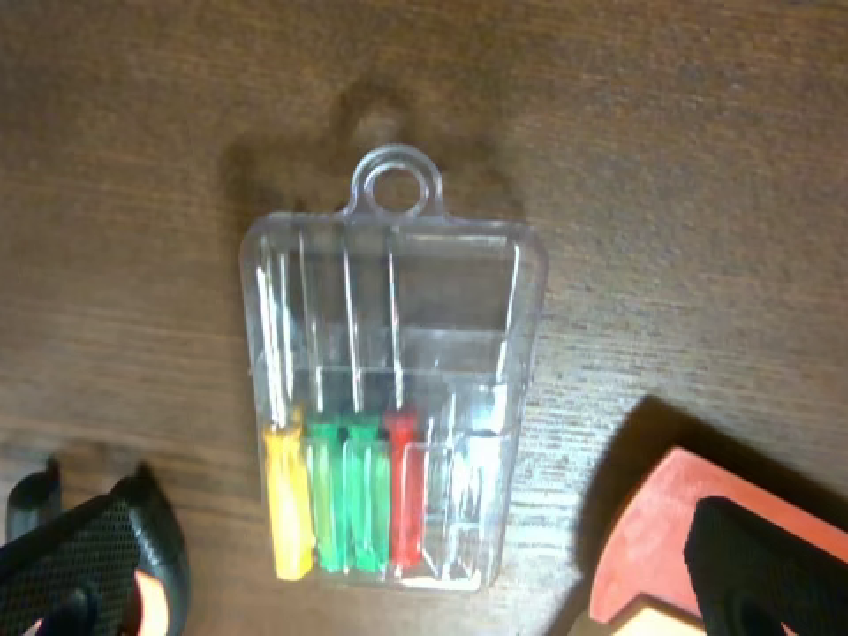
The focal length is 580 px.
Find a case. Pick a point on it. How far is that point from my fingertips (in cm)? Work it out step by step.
Where the fingertips would meet: pixel (407, 526), depth ≈ 9.5 cm
Case: pixel (396, 294), depth ≈ 15.6 cm
Forward = object depth - fingertip depth = 15.6 - 9.5 = 6.1 cm
Right of the fingertips ≈ -0.3 cm
Down from the fingertips ≈ -4.1 cm
Distance = √(forward² + right² + down²) = √(6.1² + (-0.3)² + (-4.1)²) = 7.4 cm
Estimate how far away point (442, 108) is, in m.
0.14
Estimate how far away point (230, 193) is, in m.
0.14
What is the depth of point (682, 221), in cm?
14.7
